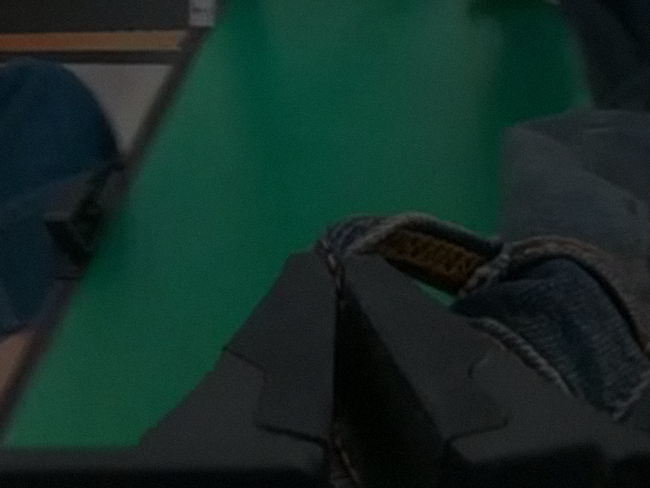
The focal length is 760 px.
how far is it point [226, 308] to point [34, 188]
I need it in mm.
237
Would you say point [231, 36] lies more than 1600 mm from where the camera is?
no
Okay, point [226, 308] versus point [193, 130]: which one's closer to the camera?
point [226, 308]
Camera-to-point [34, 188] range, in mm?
677
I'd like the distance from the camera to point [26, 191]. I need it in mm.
675
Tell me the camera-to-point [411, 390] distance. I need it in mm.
70
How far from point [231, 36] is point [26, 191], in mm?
289
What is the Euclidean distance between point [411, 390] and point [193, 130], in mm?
676
